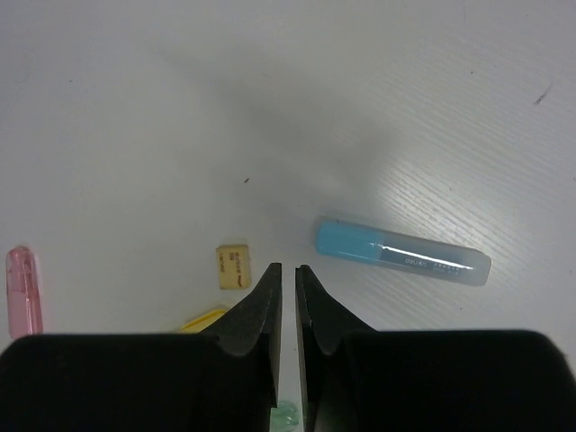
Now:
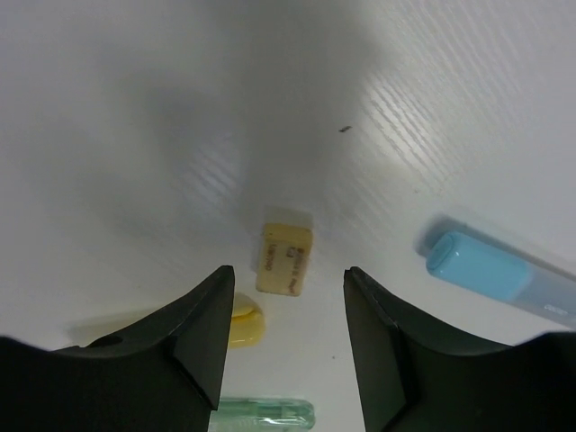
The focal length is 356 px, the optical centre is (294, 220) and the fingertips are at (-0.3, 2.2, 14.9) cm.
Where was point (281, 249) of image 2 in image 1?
[226, 255]
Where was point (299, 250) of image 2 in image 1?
[236, 254]
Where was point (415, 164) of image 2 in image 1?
[293, 190]
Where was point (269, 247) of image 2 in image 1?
[219, 256]
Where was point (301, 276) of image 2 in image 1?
[243, 273]
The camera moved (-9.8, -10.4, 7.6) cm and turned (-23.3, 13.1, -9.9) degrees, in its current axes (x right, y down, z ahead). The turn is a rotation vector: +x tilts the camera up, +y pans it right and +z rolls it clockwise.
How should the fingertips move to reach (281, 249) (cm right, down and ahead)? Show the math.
In image 1: (226, 255)
Lens distortion: small
With the camera's turn undone = (226, 255) rotated by (23.3, -13.1, 9.9) degrees = (137, 81)
Disparity in y = 81 - 249 = -168 px
Pixels from centre = 81 - 220 = -139 px
Depth = (focal length * move down - pixels from centre * move ahead) / disparity = (356 * (-10.4) - (-139) * 7.6) / (-168) = (-3702.4 - (-1056.4)) / (-168) = -2646 / (-168) = 15.8 cm
Right of the camera = (x - centre x) * depth / focal length = (281 - 294) * 15.8 / 356 = -0.6 cm
Down from the camera = (y - centre y) * depth / focal length = (249 - 220) * 15.8 / 356 = 1.3 cm
From the fingertips = (right, down, depth) - fingertips = (-0.6, 1.3, 15.8) - (-0.3, 2.2, 14.9) = (-0.3, -0.9, 0.9) cm
Between the fingers? maybe
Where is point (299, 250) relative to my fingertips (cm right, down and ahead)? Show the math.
In image 1: (236, 254)
Lens distortion: small
With the camera's turn undone = (236, 254) rotated by (23.3, -13.1, 9.9) degrees = (149, 83)
Disparity in y = 83 - 250 = -167 px
Pixels from centre = 83 - 220 = -137 px
Depth = (focal length * move down - pixels from centre * move ahead) / disparity = (356 * (-10.4) - (-137) * 7.6) / (-167) = (-3702.4 - (-1041.2)) / (-167) = -2661.2 / (-167) = 15.9 cm
Right of the camera = (x - centre x) * depth / focal length = (299 - 294) * 15.9 / 356 = 0.2 cm
Down from the camera = (y - centre y) * depth / focal length = (250 - 220) * 15.9 / 356 = 1.3 cm
From the fingertips = (right, down, depth) - fingertips = (0.2, 1.3, 15.9) - (-0.3, 2.2, 14.9) = (0.5, -0.9, 1.0) cm
Between the fingers? maybe
